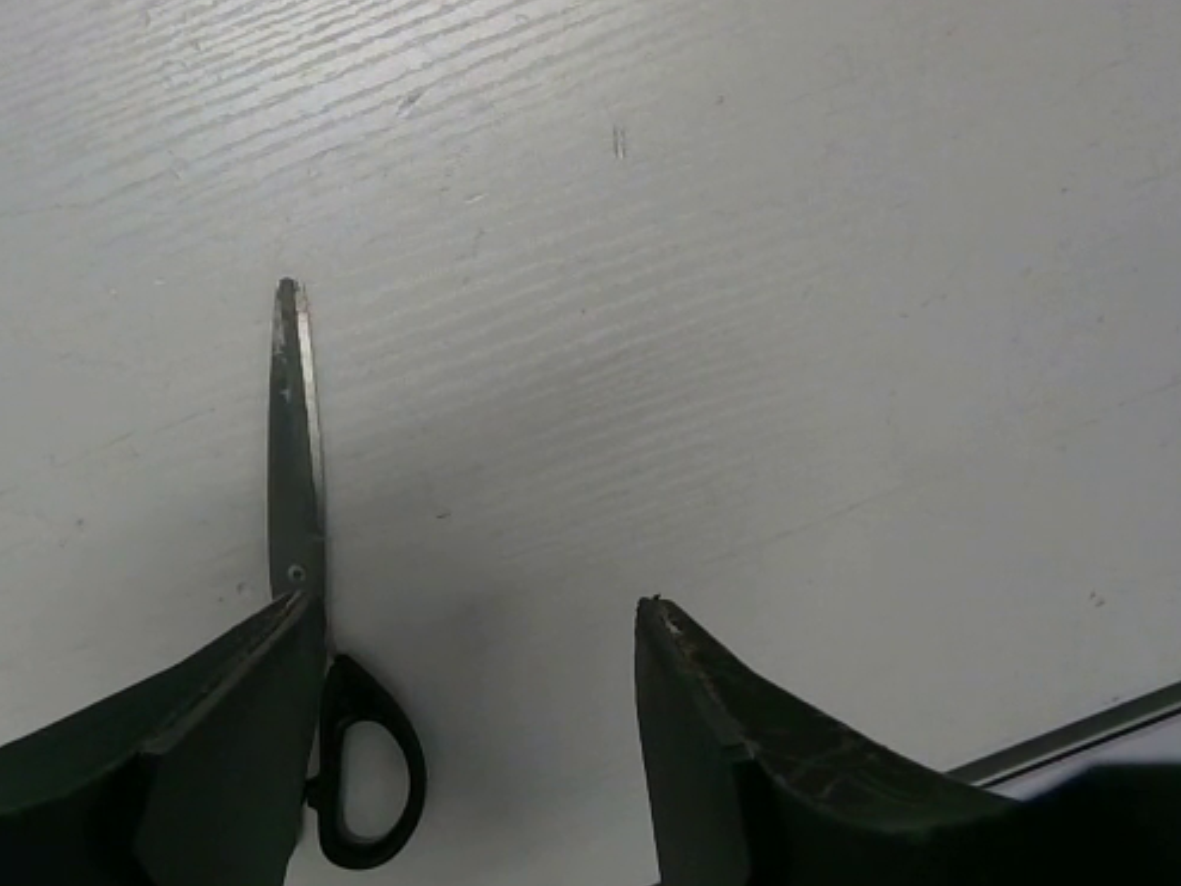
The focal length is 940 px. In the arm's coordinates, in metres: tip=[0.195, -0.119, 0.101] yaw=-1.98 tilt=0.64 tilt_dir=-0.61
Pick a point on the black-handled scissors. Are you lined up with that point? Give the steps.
Black-handled scissors: at (354, 698)
Where the gripper would land if lowered vertically: (439, 483)
Gap right in the picture ≈ -0.025 m
Gap up in the picture ≈ -0.056 m
Picture right, in the arm's axes = (cos(yaw), sin(yaw)) = (cos(-1.98), sin(-1.98)) = (-0.398, -0.917)
Picture up, in the arm's axes = (-sin(yaw), cos(yaw)) = (0.917, -0.398)
Move = gap right · picture right + gap up · picture up = -0.025 · (-0.398, -0.917) + (-0.056) · (0.917, -0.398) = (-0.041, 0.045) m
New position = tip + move = (0.195, -0.119) + (-0.041, 0.045) = (0.154, -0.074) m
Distance to move = √((-0.041)² + 0.045²) = 0.061 m
Lined up (within 0.02 m)? 0.061 ≥ 0.02, so no
